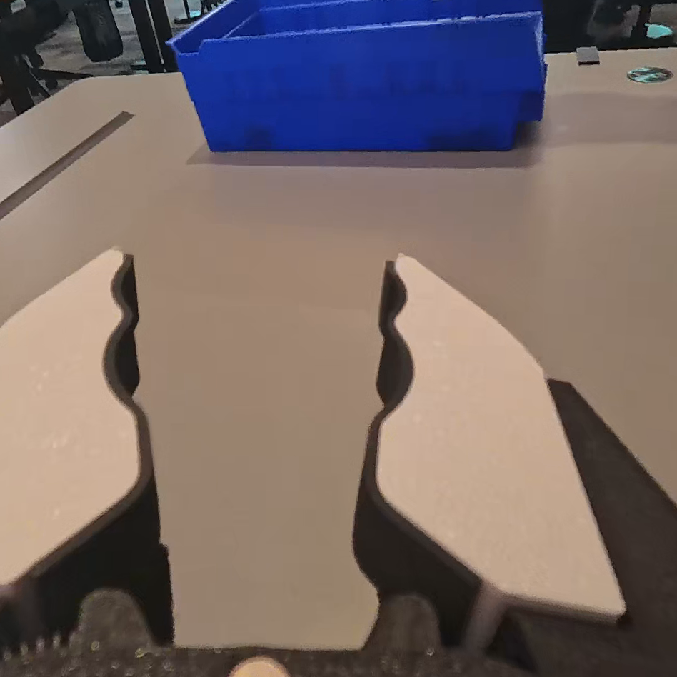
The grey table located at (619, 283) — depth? approx. 0.336 metres
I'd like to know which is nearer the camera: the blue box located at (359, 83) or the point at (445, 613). the point at (445, 613)
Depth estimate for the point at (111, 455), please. approx. 0.073 metres
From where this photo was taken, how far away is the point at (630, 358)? approx. 0.294 metres
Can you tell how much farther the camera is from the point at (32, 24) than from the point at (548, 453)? approx. 2.117 metres
